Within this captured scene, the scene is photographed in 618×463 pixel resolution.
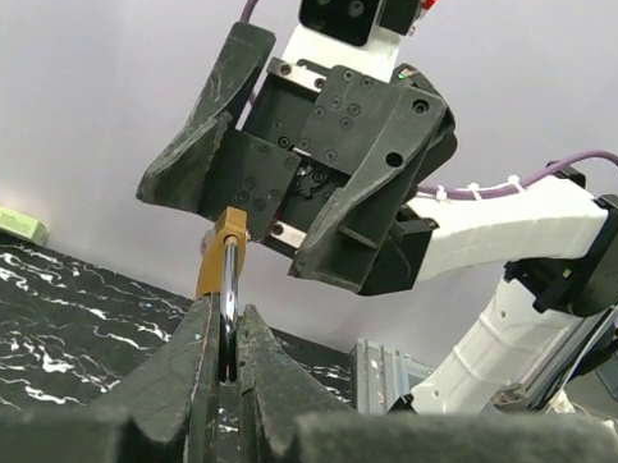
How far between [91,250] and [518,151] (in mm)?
684

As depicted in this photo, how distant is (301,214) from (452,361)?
0.393 meters

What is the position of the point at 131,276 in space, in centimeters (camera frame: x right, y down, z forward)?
(-30.2, 7.7, 90.7)

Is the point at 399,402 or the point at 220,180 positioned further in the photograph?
the point at 399,402

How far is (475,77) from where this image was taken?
2.521 ft

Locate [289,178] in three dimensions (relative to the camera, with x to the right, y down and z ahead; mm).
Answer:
(-11, -27, 285)

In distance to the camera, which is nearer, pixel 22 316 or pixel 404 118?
pixel 404 118

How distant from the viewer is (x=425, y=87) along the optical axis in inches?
14.39

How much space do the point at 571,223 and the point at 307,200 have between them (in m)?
0.282

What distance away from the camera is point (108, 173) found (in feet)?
2.803

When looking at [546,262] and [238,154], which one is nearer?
[238,154]

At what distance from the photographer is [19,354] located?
0.679 metres

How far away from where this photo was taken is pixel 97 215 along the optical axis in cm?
88.8

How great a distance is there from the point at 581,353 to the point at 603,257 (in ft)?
1.524

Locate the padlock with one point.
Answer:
(221, 266)

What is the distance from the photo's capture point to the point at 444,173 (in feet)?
2.722

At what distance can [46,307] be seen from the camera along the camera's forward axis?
2.527 feet

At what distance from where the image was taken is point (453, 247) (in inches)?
17.31
